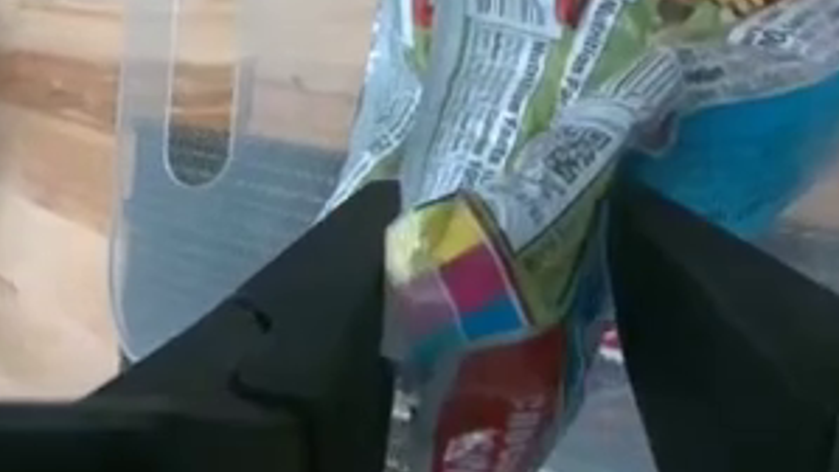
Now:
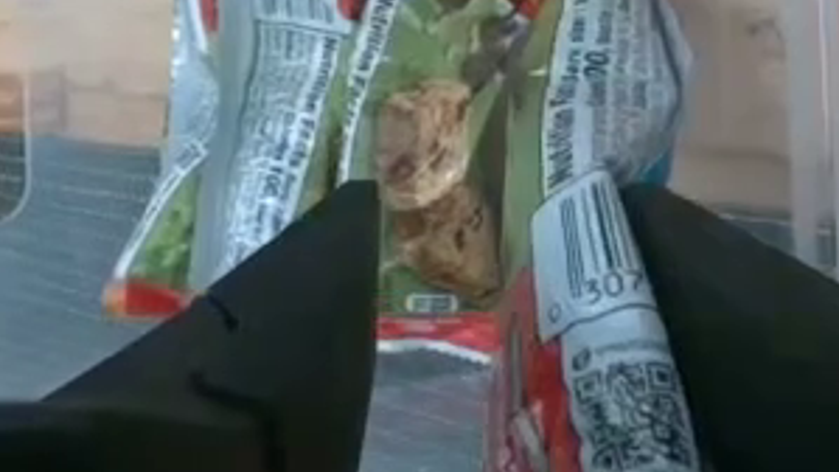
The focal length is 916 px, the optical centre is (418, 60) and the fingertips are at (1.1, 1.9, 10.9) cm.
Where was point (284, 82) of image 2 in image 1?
[488, 82]
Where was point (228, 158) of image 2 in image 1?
[425, 149]
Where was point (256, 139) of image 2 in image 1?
[456, 132]
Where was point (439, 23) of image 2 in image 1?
[656, 35]
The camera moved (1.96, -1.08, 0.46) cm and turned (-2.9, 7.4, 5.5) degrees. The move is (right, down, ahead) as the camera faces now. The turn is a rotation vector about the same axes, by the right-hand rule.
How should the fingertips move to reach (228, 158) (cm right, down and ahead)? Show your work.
In image 1: (425, 149)
Lens distortion: small
Without the rotation = (425, 149) rotated by (2.9, -7.4, -5.5) degrees = (313, 107)
Parallax in x = 313 − 228 = 85 px
Pixels from centre = 313 − 418 = -105 px
Depth = (focal length × move right − pixels from centre × move ahead) / parallax = (916 × 1.96 − (-105) × 0.46) / 85 = (1795.36 − (-48.3)) / 85 = 1843.66 / 85 = 21.7 cm
Right of the camera = (x − centre x) × depth / focal length = (228 − 418) × 21.7 / 916 = -4.5 cm
Down from the camera = (y − centre y) × depth / focal length = (158 − 60) × 21.7 / 916 = 2.3 cm
From the fingertips = (right, down, depth) − fingertips = (-4.5, 2.3, 21.7) − (1.1, 1.9, 10.9) = (-5.6, 0.4, 10.8) cm
Would the fingertips close on that exact spot? no
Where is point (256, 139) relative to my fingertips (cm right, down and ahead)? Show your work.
In image 1: (456, 132)
Lens distortion: small
Without the rotation = (456, 132) rotated by (2.9, -7.4, -5.5) degrees = (342, 87)
Parallax in x = 342 − 256 = 86 px
Pixels from centre = 342 − 418 = -76 px
Depth = (focal length × move right − pixels from centre × move ahead) / parallax = (916 × 1.96 − (-76) × 0.46) / 86 = (1795.36 − (-34.96)) / 86 = 1830.32 / 86 = 21.3 cm
Right of the camera = (x − centre x) × depth / focal length = (256 − 418) × 21.3 / 916 = -3.8 cm
Down from the camera = (y − centre y) × depth / focal length = (139 − 60) × 21.3 / 916 = 1.8 cm
From the fingertips = (right, down, depth) − fingertips = (-3.8, 1.8, 21.3) − (1.1, 1.9, 10.9) = (-4.9, -0.1, 10.4) cm
Would the fingertips close on that exact spot? no
